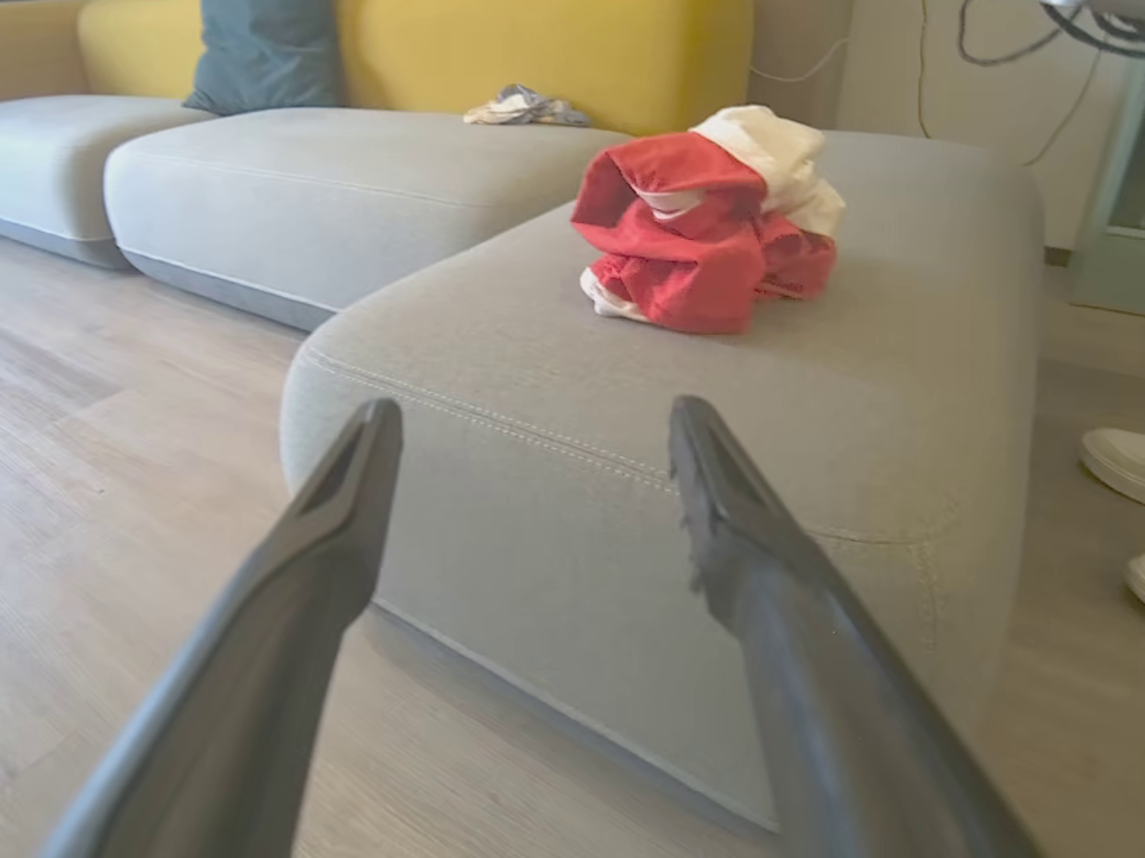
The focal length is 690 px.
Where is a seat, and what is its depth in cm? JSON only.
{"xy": [894, 314], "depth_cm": 52.5}
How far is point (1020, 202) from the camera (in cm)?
88.2
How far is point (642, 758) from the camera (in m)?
0.480
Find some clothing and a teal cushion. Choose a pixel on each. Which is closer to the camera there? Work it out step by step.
Clothing: at (699, 230), depth ~ 50.0 cm
Teal cushion: at (268, 23), depth ~ 161.0 cm
Compare the depths: 50.0 < 161.0
Answer: clothing
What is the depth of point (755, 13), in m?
1.420
